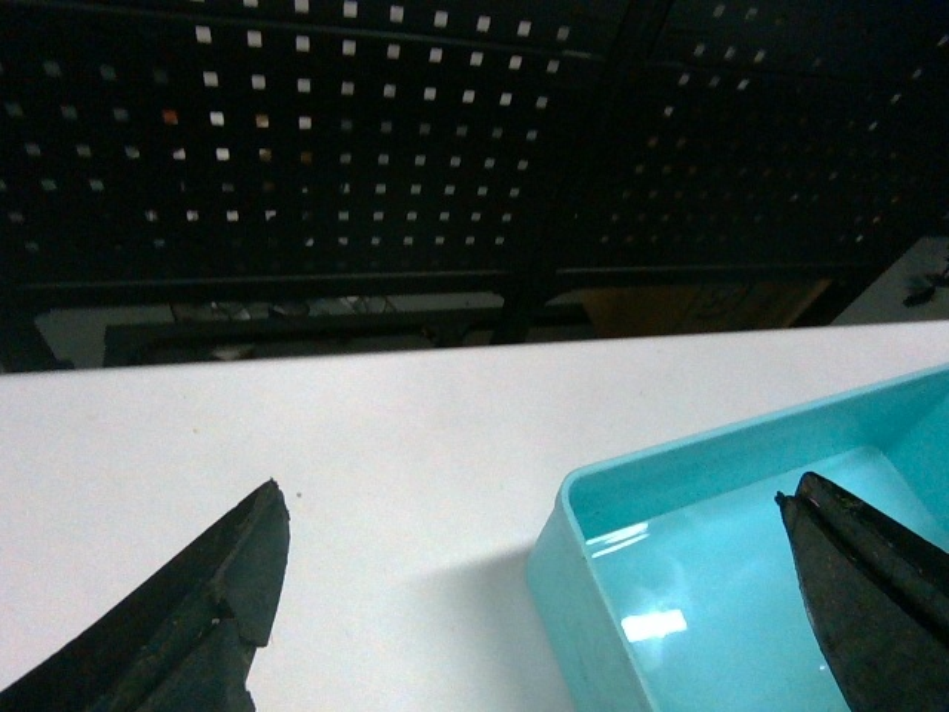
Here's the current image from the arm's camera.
* **left-right and up-down from the tool axis to the blue box at pixel 663,579 (metres; use signs: + is right and down):** [0.094, 0.211]
* **fingertip approach distance the blue box at pixel 663,579 (metres):** 0.161
